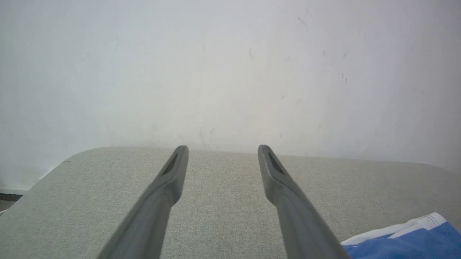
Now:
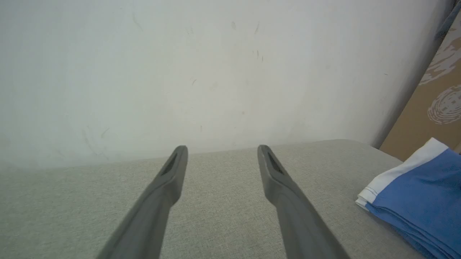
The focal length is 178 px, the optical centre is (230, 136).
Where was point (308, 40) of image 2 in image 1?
[395, 64]
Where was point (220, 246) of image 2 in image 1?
hidden
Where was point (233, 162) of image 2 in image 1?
[312, 165]
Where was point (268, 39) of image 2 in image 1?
[354, 63]
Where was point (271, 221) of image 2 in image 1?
[346, 210]
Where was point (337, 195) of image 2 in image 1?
[408, 208]
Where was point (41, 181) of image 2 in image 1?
[189, 155]
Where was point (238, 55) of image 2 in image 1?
[324, 77]
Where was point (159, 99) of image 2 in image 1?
[254, 109]
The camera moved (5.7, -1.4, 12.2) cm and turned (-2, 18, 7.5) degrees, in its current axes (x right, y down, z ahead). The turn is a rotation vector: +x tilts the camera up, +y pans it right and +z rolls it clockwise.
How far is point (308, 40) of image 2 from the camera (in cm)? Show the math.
In image 1: (395, 64)
Lens distortion: too large to triangulate
Depth by eye ≈ 49.7 cm
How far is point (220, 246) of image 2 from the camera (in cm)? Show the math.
In image 1: hidden, so can't triangulate
Depth by eye ≈ 18.4 cm
